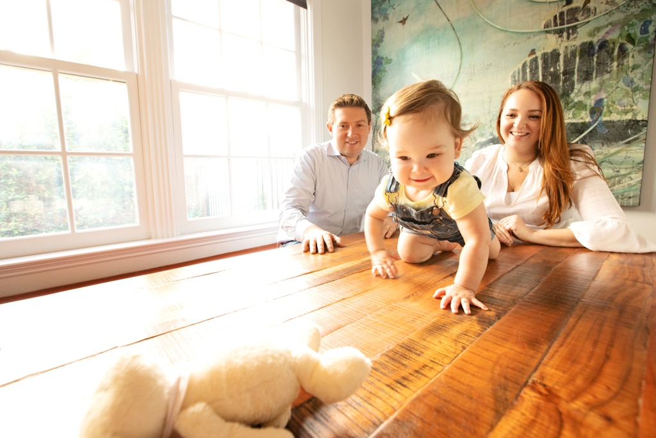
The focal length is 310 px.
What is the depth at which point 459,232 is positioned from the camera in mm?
1004

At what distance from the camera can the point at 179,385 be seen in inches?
12.1

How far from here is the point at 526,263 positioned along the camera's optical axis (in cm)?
101

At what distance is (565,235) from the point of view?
123 cm

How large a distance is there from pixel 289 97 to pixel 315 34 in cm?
71

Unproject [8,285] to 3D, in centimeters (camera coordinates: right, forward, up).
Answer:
(-189, 183, -39)

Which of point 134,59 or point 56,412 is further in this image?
point 134,59

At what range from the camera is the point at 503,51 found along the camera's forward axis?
269 centimetres

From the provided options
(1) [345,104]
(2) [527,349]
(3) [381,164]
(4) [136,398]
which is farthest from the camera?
(3) [381,164]

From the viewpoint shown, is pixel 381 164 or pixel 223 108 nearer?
pixel 381 164

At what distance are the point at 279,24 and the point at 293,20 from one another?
0.65ft

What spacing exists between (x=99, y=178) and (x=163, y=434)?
7.84 feet

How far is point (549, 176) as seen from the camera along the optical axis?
1.32 m

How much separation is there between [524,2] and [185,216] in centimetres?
329

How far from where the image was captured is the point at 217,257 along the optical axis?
2664mm

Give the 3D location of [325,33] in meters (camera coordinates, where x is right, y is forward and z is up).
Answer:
(-0.02, 3.36, 2.01)

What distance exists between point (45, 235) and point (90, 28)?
1396mm

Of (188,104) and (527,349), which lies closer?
(527,349)

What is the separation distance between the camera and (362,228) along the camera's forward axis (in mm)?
2828

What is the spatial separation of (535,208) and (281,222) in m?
1.25

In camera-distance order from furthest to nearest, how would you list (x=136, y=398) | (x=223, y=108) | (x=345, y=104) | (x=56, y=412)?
(x=223, y=108) > (x=345, y=104) > (x=56, y=412) > (x=136, y=398)

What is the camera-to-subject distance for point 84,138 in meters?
2.08

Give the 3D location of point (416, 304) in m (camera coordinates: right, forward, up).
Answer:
(0.19, 0.68, -0.19)
